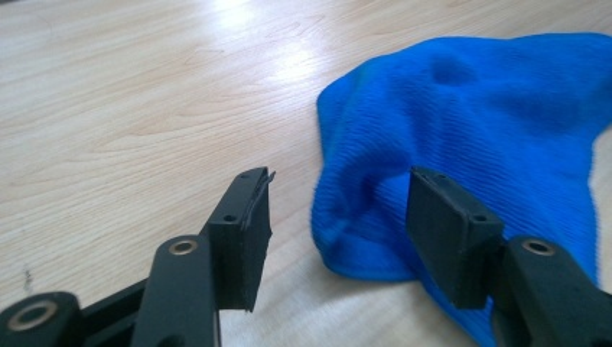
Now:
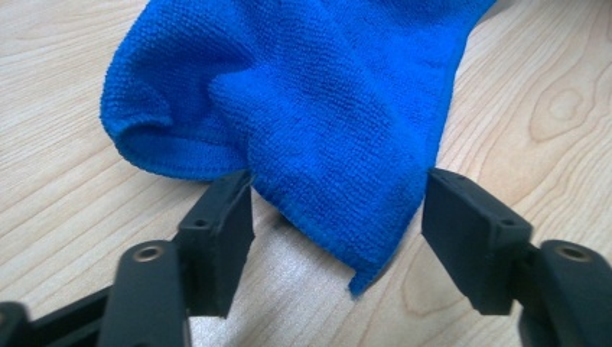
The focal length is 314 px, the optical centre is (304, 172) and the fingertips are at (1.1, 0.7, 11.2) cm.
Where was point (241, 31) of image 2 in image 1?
[409, 141]
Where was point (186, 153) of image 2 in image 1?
[352, 250]
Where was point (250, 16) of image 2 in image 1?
[417, 129]
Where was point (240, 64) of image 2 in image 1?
[400, 167]
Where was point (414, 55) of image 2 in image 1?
[550, 165]
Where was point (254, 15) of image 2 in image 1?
[421, 128]
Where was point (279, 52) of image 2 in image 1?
[435, 161]
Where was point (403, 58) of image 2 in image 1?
[541, 169]
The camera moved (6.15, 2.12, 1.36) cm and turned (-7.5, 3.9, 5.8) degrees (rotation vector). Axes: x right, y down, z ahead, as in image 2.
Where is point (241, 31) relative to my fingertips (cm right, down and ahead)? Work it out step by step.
Match in image 1: (409, 141)
Lens distortion: small
With the camera's turn undone = (409, 141) rotated by (7.5, -3.9, -5.8) degrees = (382, 90)
Parallax in x = 382 - 241 = 141 px
Pixels from centre = 382 - 304 = 78 px
Depth = (focal length · move right - pixels from centre · move ahead) / parallax = (314 · 6.15 - 78 · 1.36) / 141 = (1931.1 - 106.08) / 141 = 1825.02 / 141 = 12.9 cm
Right of the camera = (x - centre x) · depth / focal length = (241 - 304) · 12.9 / 314 = -2.6 cm
Down from the camera = (y - centre y) · depth / focal length = (31 - 172) · 12.9 / 314 = -5.8 cm
Offset = (right, down, depth) - fingertips = (-2.6, -5.8, 12.9) - (1.1, 0.7, 11.2) = (-3.7, -6.5, 1.7) cm
Between the fingers? no
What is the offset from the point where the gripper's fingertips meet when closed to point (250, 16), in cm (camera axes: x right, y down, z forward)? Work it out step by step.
Match in image 1: (417, 129)
Lens distortion: small
With the camera's turn undone = (417, 129) rotated by (7.5, -3.9, -5.8) degrees = (389, 77)
Parallax in x = 389 - 250 = 139 px
Pixels from centre = 389 - 304 = 85 px
Depth = (focal length · move right - pixels from centre · move ahead) / parallax = (314 · 6.15 - 85 · 1.36) / 139 = (1931.1 - 115.6) / 139 = 1815.5 / 139 = 13.1 cm
Right of the camera = (x - centre x) · depth / focal length = (250 - 304) · 13.1 / 314 = -2.3 cm
Down from the camera = (y - centre y) · depth / focal length = (16 - 172) · 13.1 / 314 = -6.5 cm
Offset = (right, down, depth) - fingertips = (-2.3, -6.5, 13.1) - (1.1, 0.7, 11.2) = (-3.4, -7.2, 1.9) cm
Between the fingers? no
